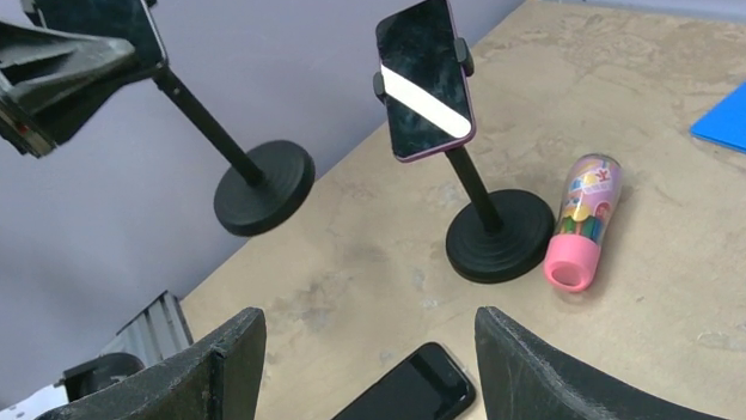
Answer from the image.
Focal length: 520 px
Q: Does hugging the right side of the frame give less or more clearance from the phone stand @ (501,227) than hugging the left side?
A: less
Q: To push the phone stand @ (501,227) off the nearer of the photo's left and right edges, which side of it do I poke, right or left?
A: left
Q: If the pink bottle @ (595,176) slid sideways at a constant speed, which way, right or left, would get it out of the photo sooner?
A: right
